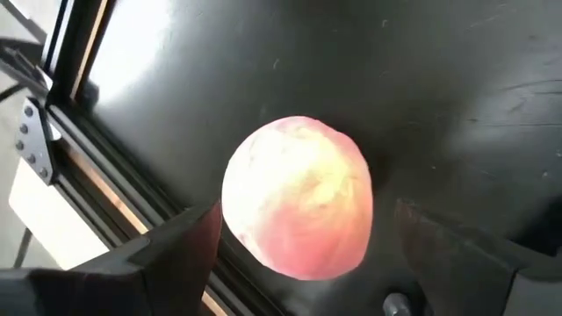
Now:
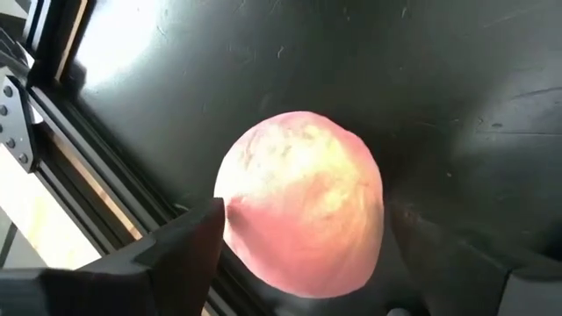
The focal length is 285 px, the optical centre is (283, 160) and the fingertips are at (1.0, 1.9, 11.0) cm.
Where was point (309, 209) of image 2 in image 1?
[304, 201]
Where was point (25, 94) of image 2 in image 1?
[44, 113]
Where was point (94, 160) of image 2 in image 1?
[110, 171]
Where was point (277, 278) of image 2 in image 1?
[280, 262]
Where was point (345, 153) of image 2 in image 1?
[336, 151]
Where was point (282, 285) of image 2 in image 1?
[284, 269]
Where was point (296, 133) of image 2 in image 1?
[291, 136]
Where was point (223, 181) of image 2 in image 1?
[228, 182]
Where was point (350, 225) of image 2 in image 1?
[342, 212]
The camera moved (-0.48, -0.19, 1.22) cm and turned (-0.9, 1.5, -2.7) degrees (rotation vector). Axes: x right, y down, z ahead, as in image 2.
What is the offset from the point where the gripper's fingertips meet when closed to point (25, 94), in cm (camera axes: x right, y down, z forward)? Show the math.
Same point in image 1: (44, 113)
Lens distortion: small
With the camera's turn undone = (44, 113) rotated by (0.9, -1.5, 2.7) degrees = (33, 96)
Parallax in x = 33 - 25 = 8 px, too small to triangulate
Estimated depth: about 22.4 cm
Right of the camera: about -20.6 cm
Down from the camera: about -5.3 cm
From the fingertips = (right, down, depth) - fingertips = (-20.6, -5.3, 22.4) - (1.0, 1.9, 11.0) = (-21.6, -7.2, 11.4) cm
Between the fingers? no
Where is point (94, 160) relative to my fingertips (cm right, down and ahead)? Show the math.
Same point in image 1: (110, 171)
Lens distortion: small
With the camera's turn undone = (110, 171) rotated by (0.9, -1.5, 2.7) degrees = (99, 158)
Parallax in x = 99 - 94 = 5 px, too small to triangulate
Estimated depth: about 21.6 cm
Right of the camera: about -14.5 cm
Down from the camera: about 0.0 cm
From the fingertips = (right, down, depth) - fingertips = (-14.5, 0.0, 21.6) - (1.0, 1.9, 11.0) = (-15.5, -1.9, 10.6) cm
Between the fingers? no
